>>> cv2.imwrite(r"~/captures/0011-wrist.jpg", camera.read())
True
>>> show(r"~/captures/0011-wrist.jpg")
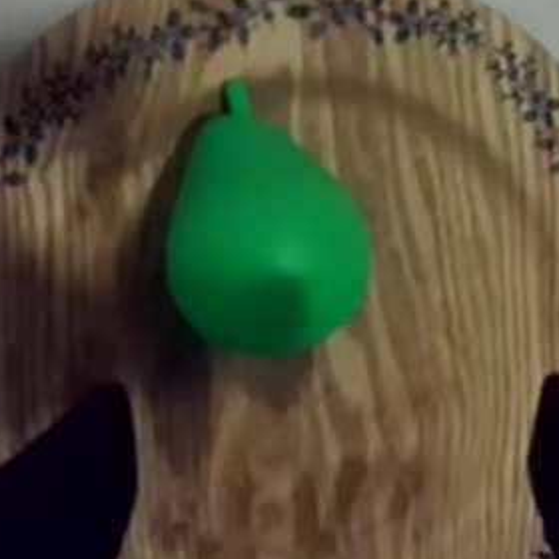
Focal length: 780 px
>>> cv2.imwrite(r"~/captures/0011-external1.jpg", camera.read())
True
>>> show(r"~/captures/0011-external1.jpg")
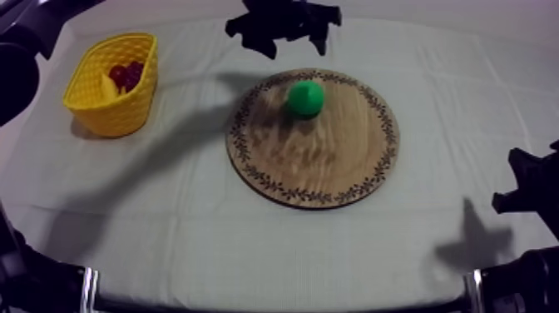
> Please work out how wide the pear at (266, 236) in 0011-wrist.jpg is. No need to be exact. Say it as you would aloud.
seventy-five millimetres
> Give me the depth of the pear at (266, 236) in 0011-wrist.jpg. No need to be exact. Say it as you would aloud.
two hundred forty-one millimetres
